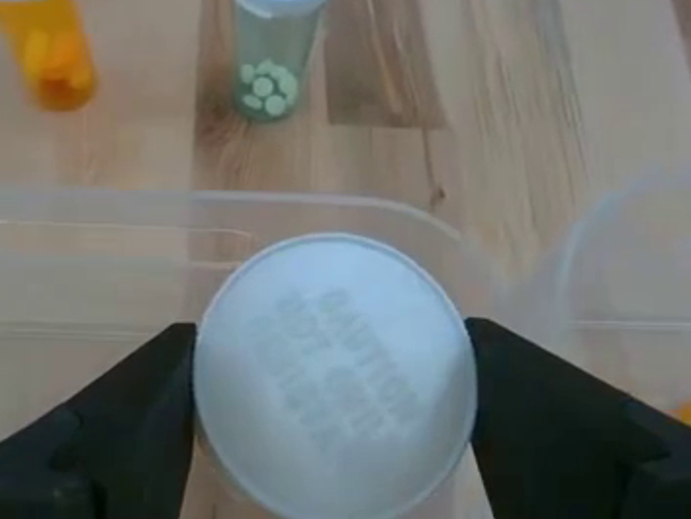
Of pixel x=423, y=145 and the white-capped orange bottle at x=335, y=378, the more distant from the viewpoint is pixel x=423, y=145.
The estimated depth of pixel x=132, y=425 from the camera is 7.1 cm.
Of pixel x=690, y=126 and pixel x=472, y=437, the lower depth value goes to pixel x=472, y=437.
